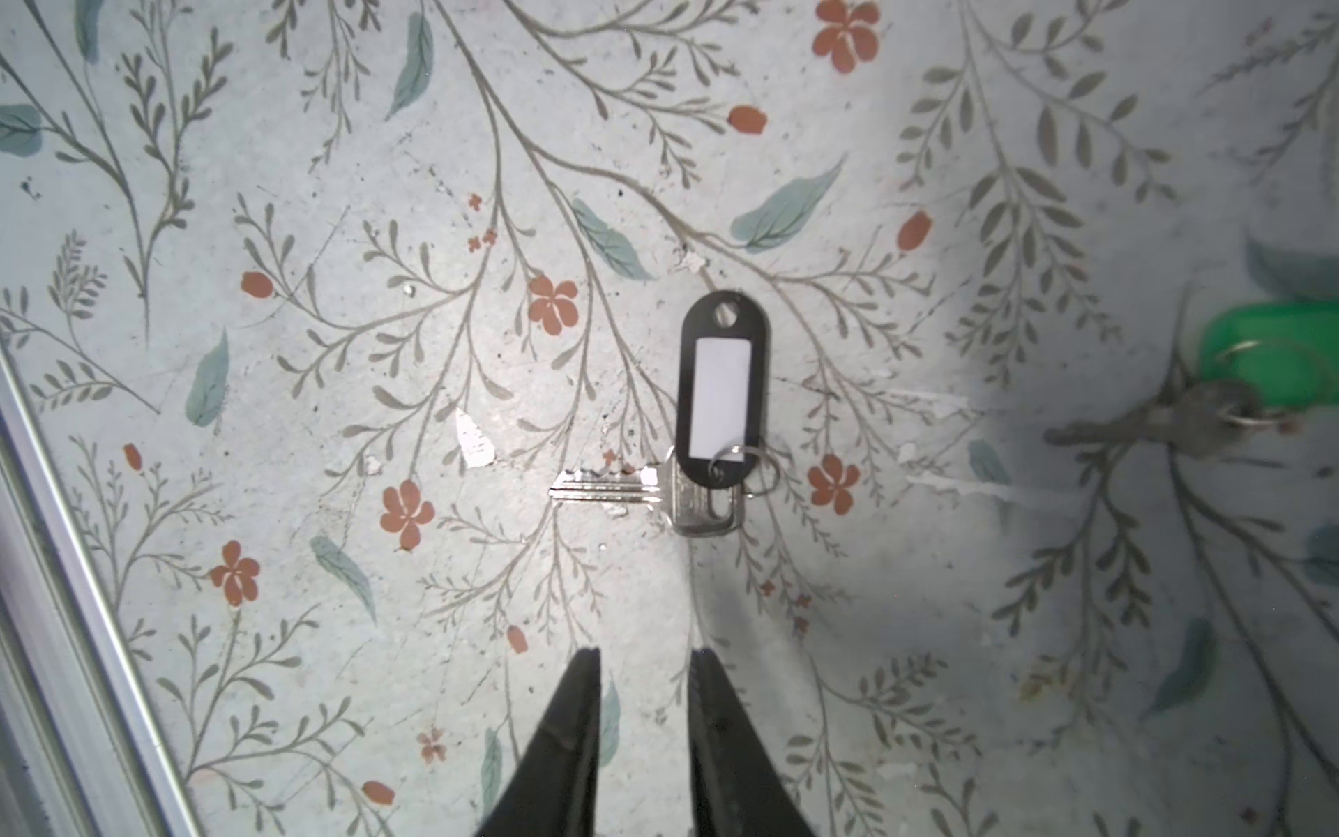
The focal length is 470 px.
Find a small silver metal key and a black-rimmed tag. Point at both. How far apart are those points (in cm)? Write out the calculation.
Small silver metal key: at (1192, 425), depth ≈ 10.9 cm
Black-rimmed tag: at (722, 353), depth ≈ 12.3 cm
Gap across the image ≈ 10.8 cm
Depth gap = 12.3 − 10.9 = 1.4 cm
Distance = √(gap across the image² + depth gap²) = √(10.8² + 1.4²) = 10.9 cm
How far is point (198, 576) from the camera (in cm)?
15.3
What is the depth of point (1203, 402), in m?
0.108
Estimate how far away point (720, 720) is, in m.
0.075
